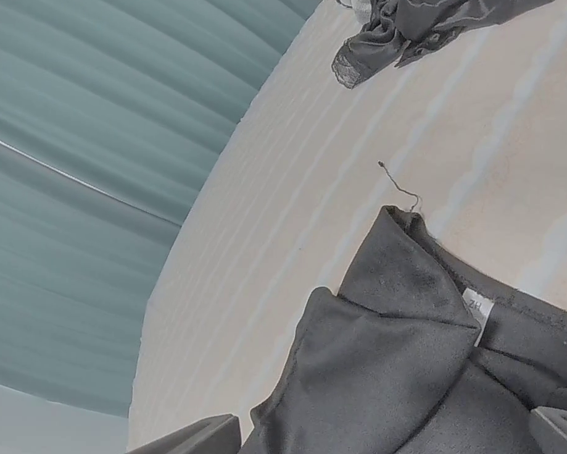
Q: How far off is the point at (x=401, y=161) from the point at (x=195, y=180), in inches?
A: 60.7
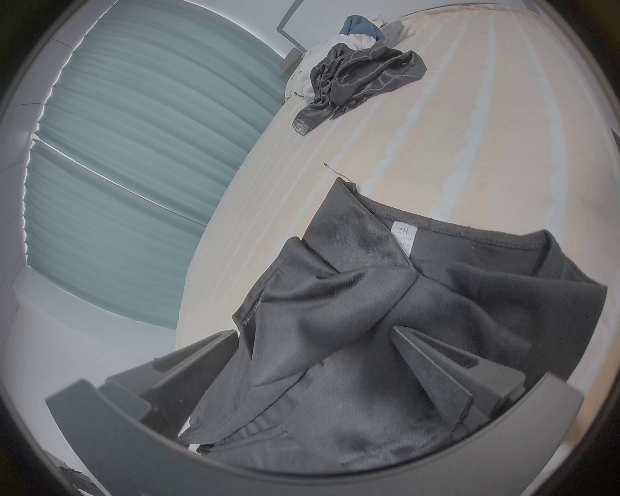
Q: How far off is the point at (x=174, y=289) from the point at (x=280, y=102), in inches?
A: 90.9
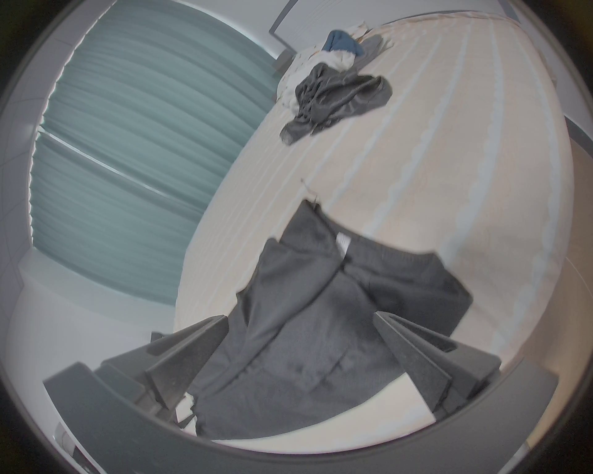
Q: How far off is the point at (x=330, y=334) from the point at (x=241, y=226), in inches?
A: 14.2
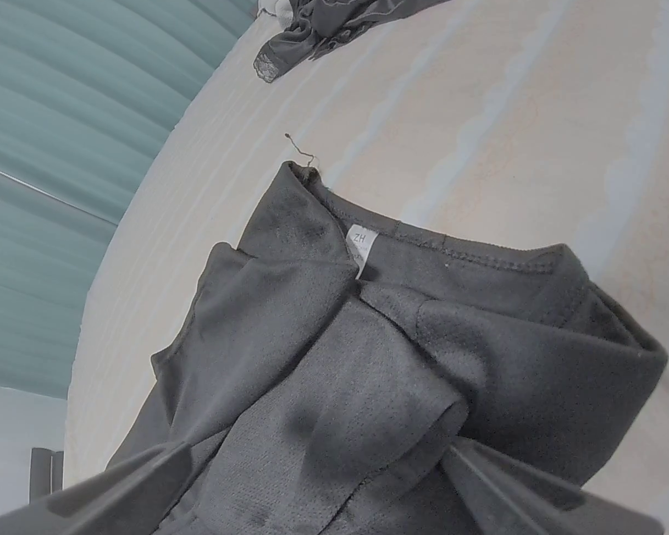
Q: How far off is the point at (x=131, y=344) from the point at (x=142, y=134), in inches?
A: 54.3
